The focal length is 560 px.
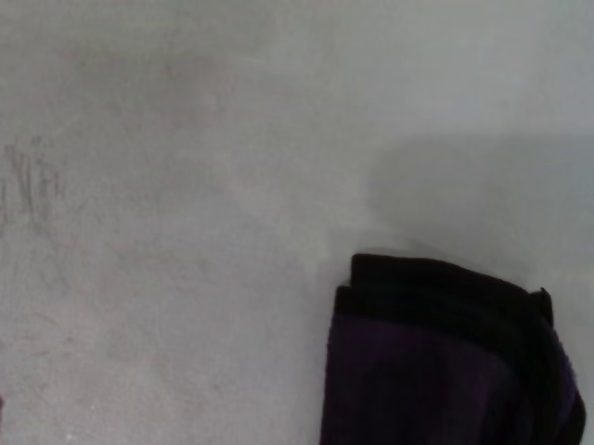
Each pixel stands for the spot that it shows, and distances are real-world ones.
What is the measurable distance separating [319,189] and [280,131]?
0.034 meters

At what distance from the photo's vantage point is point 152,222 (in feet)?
0.854

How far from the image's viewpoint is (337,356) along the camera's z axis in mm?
265

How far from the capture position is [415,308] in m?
0.267

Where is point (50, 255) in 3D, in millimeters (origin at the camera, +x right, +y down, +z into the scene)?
(-113, 14, 254)

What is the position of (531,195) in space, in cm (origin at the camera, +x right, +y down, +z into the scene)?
(11.5, -1.4, 28.5)

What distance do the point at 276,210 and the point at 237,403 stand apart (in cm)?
9.1

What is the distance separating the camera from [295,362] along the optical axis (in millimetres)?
260

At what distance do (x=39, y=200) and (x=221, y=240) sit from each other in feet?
0.272

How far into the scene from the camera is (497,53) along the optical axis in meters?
0.291

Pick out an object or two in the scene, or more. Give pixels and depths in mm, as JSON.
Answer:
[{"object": "folded rag", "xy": [437, 362], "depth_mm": 261}]

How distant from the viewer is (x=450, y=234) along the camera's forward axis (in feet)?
0.913

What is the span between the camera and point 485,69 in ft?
0.949

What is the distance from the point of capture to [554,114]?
0.958 feet

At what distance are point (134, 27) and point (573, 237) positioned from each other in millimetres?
239
